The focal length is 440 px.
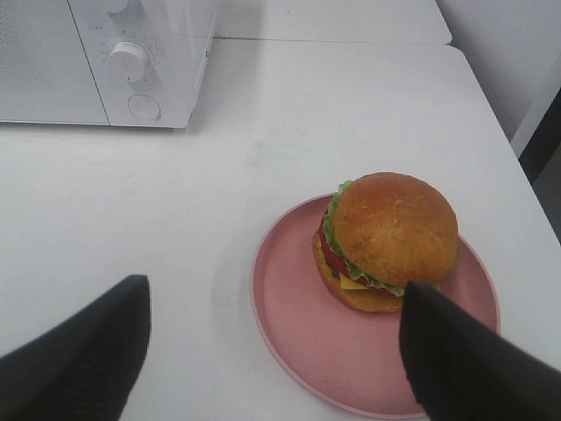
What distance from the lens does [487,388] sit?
3.29 inches

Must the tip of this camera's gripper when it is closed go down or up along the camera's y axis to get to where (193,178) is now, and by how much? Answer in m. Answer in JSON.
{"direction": "up", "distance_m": 0.048}

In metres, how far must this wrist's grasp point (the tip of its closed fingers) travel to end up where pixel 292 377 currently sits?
0.22

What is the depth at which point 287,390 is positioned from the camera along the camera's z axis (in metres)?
0.33

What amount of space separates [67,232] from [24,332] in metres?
0.10

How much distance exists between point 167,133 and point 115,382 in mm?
465

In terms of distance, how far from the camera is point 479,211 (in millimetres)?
450

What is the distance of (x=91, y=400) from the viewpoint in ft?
0.26

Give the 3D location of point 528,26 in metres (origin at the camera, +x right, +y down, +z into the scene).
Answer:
(0.348, -0.235, 0.623)

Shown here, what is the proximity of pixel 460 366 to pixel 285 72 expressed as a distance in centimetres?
56.8

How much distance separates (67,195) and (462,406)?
1.494ft

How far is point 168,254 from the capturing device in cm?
41.0

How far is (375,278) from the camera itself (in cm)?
32.4

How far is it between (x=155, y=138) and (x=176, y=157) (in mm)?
46

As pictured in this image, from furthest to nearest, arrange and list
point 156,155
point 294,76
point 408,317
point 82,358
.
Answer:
point 294,76
point 156,155
point 408,317
point 82,358

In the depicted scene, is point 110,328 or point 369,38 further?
point 369,38

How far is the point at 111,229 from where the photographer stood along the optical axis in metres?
0.43

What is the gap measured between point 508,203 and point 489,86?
1.103 feet

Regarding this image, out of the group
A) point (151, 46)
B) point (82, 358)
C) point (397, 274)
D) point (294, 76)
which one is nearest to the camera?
point (82, 358)

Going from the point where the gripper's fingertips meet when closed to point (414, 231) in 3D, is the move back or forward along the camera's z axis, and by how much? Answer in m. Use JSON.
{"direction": "forward", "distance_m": 0.192}

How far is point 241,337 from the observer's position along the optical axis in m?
0.35

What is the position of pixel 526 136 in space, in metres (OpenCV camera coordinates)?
(0.359, -0.084, 0.647)

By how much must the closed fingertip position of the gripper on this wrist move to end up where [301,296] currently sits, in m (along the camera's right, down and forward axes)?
(0.018, 0.056, 0.253)

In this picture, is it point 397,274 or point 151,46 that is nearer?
point 397,274

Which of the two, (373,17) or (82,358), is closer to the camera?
(82,358)

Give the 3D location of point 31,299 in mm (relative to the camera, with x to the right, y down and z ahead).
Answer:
(-215, 91, 382)

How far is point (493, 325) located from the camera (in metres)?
0.33
